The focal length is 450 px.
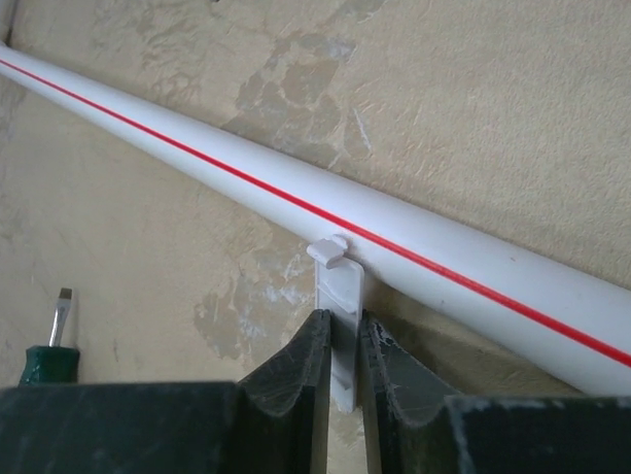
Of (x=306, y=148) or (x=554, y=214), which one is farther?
(x=306, y=148)

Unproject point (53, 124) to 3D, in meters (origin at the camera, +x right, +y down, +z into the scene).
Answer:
(-0.208, -0.090, 0.373)

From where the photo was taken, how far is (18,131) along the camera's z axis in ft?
1.412

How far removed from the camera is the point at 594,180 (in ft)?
0.365

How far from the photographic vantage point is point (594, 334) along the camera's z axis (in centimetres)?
8.6

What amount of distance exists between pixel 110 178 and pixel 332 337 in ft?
0.715

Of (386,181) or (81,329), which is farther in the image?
(81,329)

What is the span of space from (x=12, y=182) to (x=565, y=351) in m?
0.470

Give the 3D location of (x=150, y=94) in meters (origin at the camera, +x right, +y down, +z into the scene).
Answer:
(-0.097, -0.084, 0.274)

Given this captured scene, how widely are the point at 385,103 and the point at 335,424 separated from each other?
0.115 meters

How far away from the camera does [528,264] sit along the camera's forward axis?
0.331 feet

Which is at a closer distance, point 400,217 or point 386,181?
point 400,217

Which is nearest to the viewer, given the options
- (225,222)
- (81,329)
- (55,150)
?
(225,222)

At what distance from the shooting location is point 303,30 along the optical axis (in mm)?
193

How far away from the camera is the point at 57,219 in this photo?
0.346 metres

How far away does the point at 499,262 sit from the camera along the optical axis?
10.3 cm

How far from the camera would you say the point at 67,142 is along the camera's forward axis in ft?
1.146

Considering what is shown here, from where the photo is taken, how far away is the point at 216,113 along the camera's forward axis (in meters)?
0.227

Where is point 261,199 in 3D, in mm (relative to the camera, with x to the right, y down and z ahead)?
(-19, -13, 162)

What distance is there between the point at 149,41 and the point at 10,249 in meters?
0.240

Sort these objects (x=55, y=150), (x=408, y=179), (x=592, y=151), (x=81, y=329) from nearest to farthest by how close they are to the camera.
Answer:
(x=592, y=151) < (x=408, y=179) < (x=81, y=329) < (x=55, y=150)

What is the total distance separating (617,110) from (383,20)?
0.090 metres

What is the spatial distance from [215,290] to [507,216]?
13.6cm
